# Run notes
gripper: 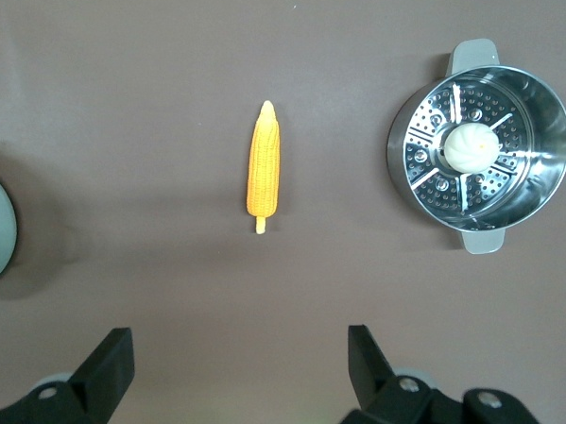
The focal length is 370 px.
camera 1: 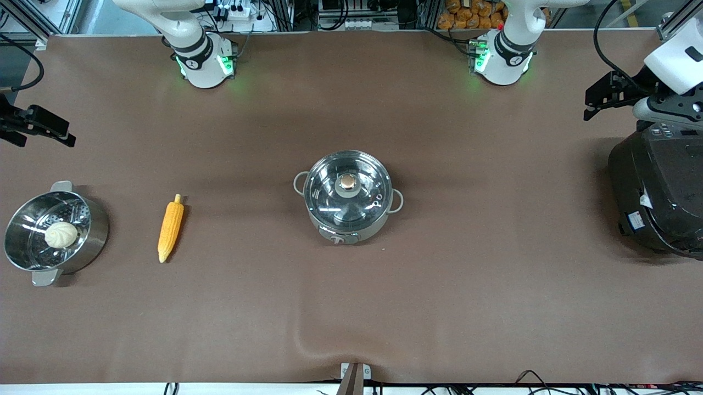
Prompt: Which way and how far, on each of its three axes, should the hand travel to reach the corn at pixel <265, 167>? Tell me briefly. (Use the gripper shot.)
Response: The corn at pixel <265, 167> is 0.5 inches to the right, 2.4 inches up and 15.6 inches forward.

